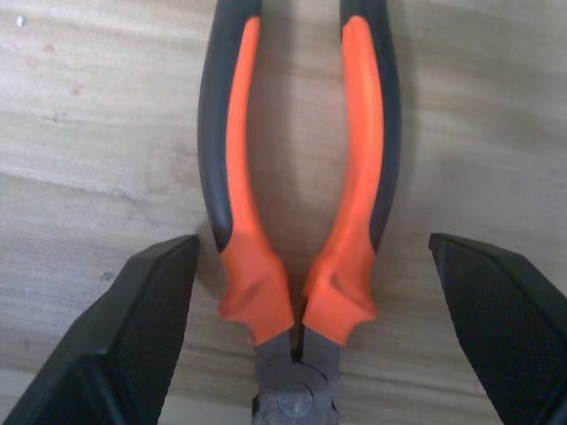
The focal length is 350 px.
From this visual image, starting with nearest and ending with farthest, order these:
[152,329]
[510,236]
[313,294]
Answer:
[152,329] < [313,294] < [510,236]

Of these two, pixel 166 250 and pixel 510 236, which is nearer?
pixel 166 250

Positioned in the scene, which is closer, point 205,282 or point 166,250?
point 166,250

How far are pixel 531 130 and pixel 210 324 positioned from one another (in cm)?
11.8

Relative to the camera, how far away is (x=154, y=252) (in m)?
0.08

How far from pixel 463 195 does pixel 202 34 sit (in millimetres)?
94

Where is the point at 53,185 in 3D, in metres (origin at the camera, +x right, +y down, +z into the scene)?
(-0.066, -0.008, 0.100)

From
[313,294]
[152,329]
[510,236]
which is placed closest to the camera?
[152,329]

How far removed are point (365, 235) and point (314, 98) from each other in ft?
0.15

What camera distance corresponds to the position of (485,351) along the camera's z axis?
7.6cm

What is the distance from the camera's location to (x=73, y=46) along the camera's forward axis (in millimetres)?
100

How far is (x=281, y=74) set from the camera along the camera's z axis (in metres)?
0.10

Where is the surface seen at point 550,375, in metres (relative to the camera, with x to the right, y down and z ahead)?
(0.048, 0.029, 0.060)

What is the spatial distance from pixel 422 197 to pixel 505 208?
1.13 inches

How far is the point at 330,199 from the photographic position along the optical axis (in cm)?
10.5

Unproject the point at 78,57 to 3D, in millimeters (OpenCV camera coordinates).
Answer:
(-59, -46, 100)

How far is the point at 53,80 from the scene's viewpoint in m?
0.10

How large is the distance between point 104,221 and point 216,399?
0.06 m

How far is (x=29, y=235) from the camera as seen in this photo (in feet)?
0.33

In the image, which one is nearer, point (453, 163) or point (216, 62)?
point (216, 62)

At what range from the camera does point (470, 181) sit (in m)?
0.11

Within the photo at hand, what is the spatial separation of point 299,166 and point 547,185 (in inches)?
3.21

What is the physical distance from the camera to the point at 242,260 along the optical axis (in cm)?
8.6
